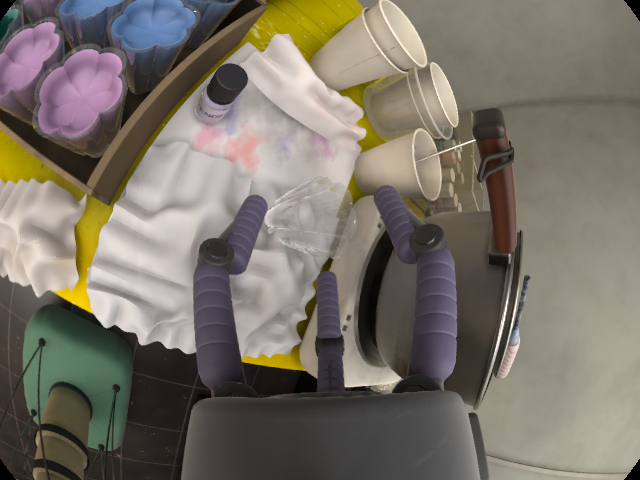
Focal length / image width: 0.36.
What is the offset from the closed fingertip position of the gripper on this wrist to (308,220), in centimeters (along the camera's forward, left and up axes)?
(5.6, 1.1, 1.5)

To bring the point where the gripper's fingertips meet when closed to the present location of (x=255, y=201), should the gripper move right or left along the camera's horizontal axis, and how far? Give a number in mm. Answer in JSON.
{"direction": "left", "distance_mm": 35}

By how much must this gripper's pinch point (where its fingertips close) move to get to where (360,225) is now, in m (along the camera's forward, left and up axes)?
(0.082, -0.035, 0.013)

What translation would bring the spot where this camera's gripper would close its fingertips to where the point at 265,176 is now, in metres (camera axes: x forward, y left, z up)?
(0.049, 0.045, 0.050)

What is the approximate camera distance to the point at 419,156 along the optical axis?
24.0cm

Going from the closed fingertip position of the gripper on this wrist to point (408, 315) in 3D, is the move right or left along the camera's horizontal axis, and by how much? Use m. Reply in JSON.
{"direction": "right", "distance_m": 0.058}

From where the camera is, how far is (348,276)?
194 millimetres

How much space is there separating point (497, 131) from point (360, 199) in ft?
0.57

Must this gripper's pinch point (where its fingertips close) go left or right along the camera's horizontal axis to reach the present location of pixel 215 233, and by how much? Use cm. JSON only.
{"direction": "left", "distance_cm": 6.8}

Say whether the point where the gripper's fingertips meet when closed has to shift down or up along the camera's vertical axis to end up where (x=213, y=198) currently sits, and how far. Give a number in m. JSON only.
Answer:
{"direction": "up", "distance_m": 0.024}

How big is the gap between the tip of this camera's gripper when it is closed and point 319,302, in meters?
0.04

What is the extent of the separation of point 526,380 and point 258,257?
959 millimetres

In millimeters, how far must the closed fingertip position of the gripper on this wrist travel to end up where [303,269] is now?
58

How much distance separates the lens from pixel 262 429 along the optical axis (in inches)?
1.12

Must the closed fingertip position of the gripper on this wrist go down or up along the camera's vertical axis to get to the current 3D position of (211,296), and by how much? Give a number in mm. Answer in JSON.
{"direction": "down", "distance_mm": 18}

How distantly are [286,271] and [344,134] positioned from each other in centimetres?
15.3

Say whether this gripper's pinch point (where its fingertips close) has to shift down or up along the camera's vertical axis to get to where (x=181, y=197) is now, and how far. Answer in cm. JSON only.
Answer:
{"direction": "up", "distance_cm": 2.6}

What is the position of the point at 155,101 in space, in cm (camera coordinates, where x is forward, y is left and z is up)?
(8.1, 8.1, 6.8)

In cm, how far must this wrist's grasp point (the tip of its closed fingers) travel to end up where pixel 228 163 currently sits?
8.5

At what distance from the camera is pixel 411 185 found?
0.20 m
